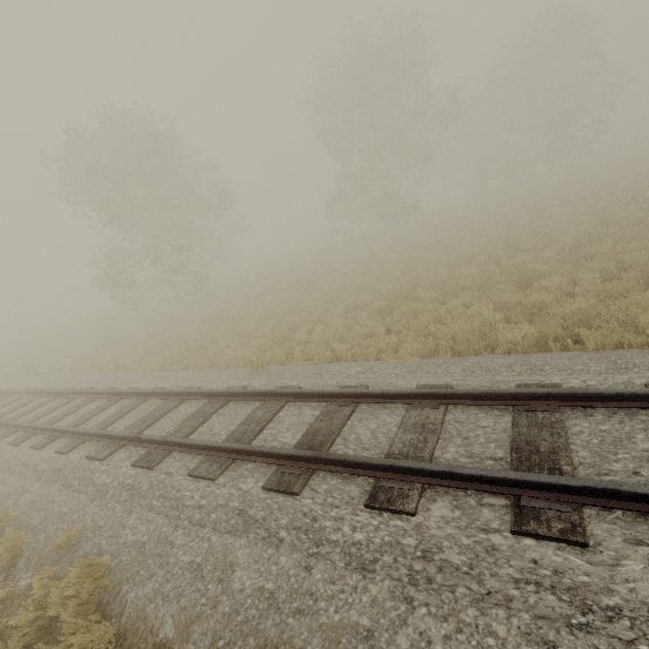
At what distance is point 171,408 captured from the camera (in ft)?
25.7

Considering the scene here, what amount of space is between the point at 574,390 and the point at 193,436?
5722 millimetres

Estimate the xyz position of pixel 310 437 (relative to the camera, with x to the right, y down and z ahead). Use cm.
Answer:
(-21, 163, 548)

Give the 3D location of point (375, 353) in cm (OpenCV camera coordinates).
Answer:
(109, 61, 825)

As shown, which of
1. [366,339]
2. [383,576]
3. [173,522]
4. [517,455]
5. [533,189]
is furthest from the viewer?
[533,189]

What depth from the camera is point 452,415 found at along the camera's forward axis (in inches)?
205

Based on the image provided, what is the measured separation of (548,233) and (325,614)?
1588 cm

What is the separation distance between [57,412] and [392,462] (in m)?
9.59

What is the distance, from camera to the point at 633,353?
19.1 feet

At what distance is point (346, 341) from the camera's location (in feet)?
32.8

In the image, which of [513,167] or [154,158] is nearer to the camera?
[154,158]

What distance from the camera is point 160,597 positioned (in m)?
3.90

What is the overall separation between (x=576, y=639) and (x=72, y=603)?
4644 millimetres

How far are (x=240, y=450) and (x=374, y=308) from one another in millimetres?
7287

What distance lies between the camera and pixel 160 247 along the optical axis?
2167 centimetres

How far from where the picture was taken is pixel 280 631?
3.27 m

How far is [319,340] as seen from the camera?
10.4 meters

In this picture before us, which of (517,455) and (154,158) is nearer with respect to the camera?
(517,455)

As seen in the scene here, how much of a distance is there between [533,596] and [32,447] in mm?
9196

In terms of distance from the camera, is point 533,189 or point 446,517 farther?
point 533,189

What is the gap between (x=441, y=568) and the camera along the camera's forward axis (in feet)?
11.0

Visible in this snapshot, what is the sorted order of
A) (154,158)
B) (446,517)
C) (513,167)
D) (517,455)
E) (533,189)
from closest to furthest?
1. (446,517)
2. (517,455)
3. (154,158)
4. (533,189)
5. (513,167)
